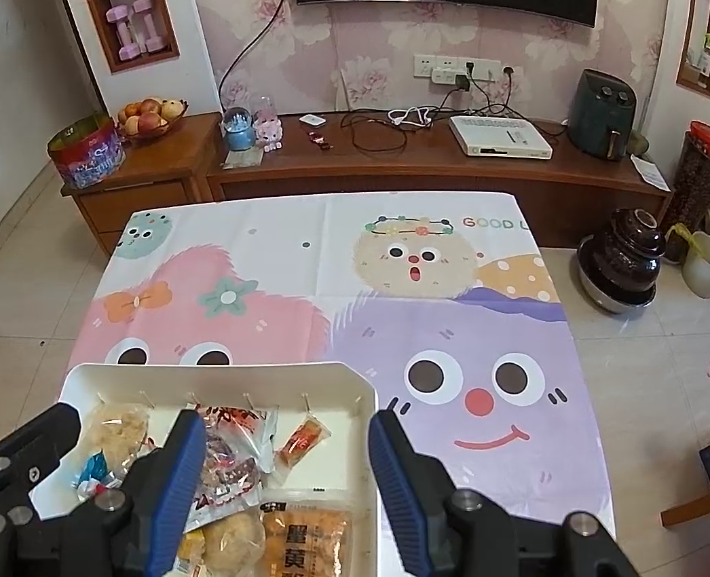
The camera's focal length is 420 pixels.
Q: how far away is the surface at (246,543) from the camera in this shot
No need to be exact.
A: Roughly 0.27m.
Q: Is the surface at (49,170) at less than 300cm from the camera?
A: Yes.
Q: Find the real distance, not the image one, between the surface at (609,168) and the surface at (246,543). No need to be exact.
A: Roughly 1.56m.
